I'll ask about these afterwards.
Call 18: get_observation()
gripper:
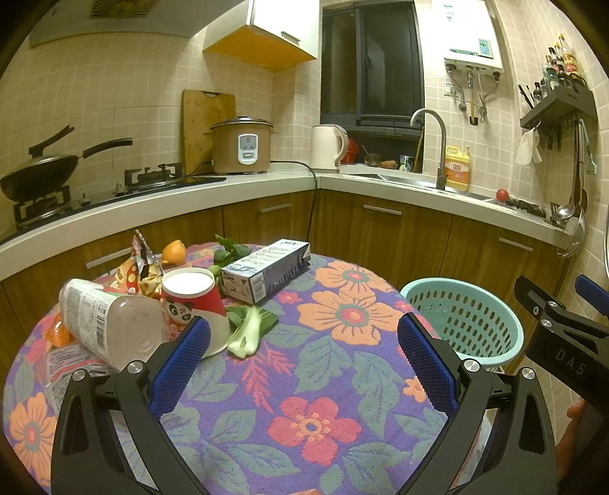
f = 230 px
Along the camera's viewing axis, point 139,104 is 26 in out.
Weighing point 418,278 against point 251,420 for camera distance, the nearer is point 251,420.
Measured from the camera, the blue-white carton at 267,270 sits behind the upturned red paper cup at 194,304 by 4 in.
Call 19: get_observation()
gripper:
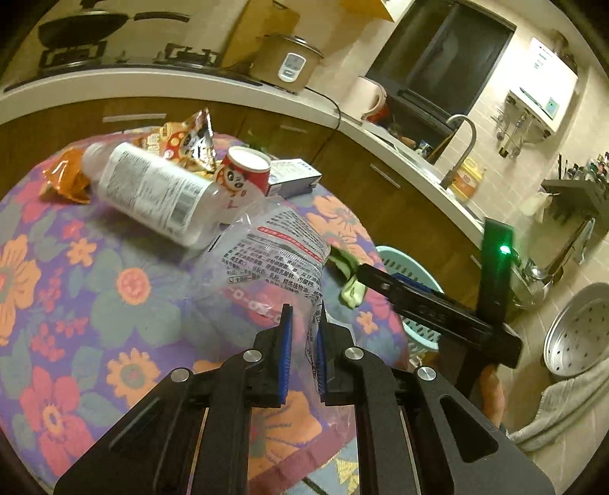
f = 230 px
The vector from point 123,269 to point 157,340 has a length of 3 in.
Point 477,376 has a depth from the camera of 5 in.
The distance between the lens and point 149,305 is 6 in.
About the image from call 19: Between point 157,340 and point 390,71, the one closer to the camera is point 157,340.
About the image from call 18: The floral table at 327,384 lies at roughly 7 in from the camera.
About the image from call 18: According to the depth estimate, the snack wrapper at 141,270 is 8 in from the camera.
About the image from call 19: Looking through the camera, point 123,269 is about 6 in away.
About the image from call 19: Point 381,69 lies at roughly 46 in from the camera.
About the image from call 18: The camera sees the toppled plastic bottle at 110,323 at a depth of 5 in.
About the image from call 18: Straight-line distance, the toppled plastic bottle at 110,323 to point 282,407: 6 in.
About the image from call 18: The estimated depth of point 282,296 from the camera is 12 in.
